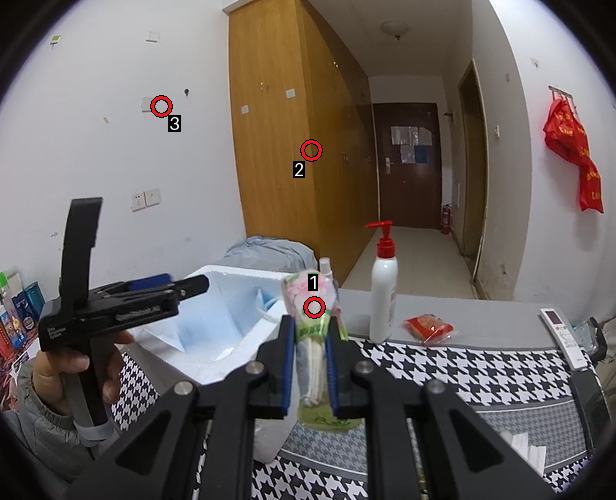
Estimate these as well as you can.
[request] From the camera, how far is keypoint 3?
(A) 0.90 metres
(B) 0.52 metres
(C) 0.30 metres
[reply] (A)
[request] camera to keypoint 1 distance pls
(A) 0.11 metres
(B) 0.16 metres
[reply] (A)
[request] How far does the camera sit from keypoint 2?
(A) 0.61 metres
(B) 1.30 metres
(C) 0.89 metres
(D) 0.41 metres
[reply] (B)
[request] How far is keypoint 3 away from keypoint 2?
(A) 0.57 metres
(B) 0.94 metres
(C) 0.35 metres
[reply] (B)
